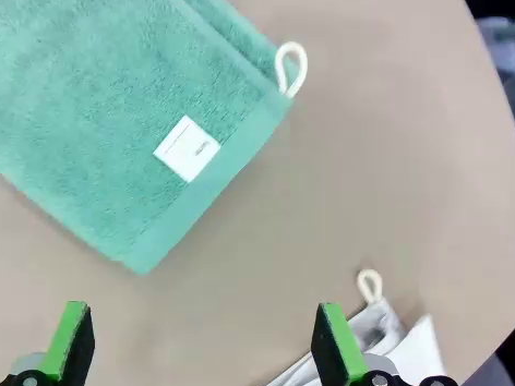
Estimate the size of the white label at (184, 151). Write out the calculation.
True size ≈ 3.3 cm
Opposite edges: (171, 168), (203, 129)
Apparent size = √((203 - 171)² + (168 - 129)²) = 50 px
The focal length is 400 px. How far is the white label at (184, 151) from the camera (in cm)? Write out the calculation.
Depth = focal length × true size / apparent size = 400 × 3.3 / 50 = 26.4 cm
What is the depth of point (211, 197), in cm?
26.5
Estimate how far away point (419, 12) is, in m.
0.257
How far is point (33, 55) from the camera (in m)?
0.223
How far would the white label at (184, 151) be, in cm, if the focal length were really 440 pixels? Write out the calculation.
Depth = focal length × true size / apparent size = 440 × 3.3 / 50 = 29.0 cm
